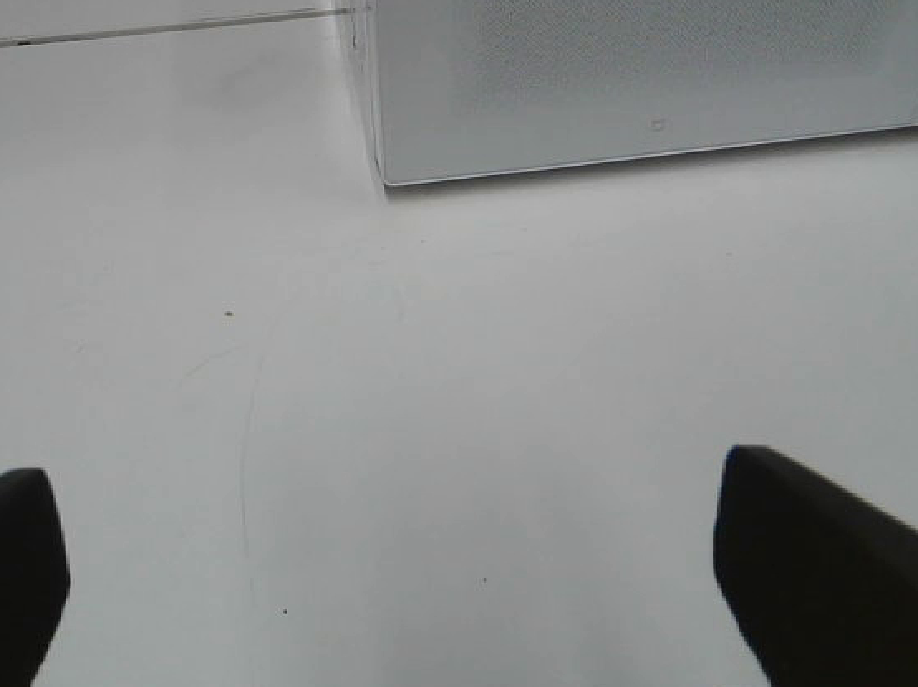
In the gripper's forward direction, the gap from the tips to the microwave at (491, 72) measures 36.8 centimetres.
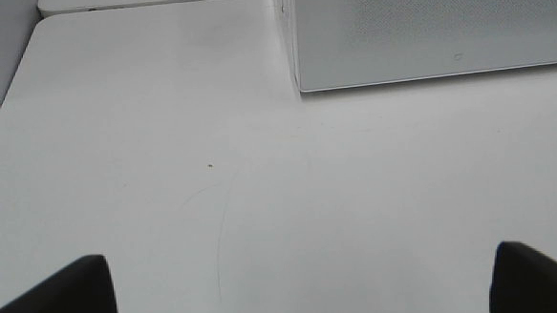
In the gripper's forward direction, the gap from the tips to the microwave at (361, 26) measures 36.9 centimetres.
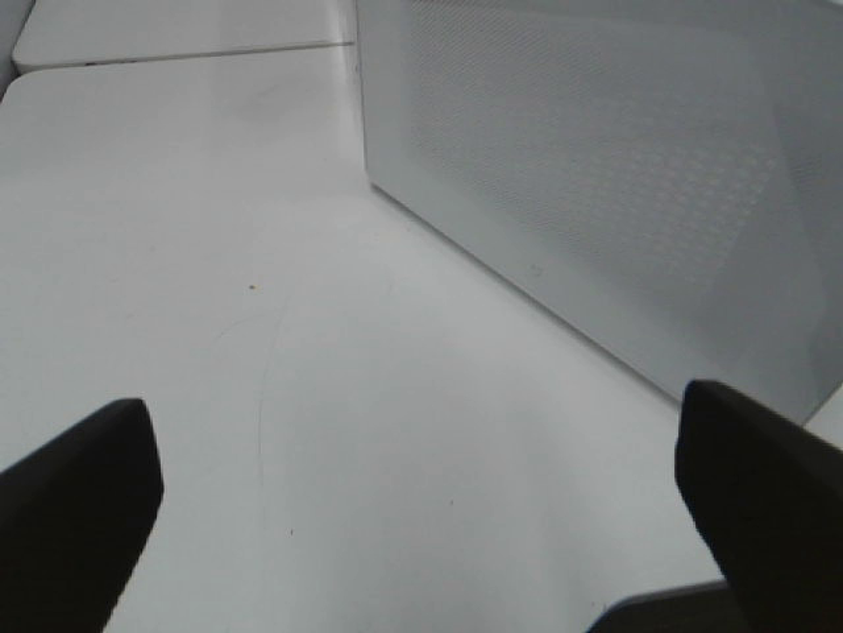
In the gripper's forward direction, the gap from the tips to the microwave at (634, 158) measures 21.5 centimetres.
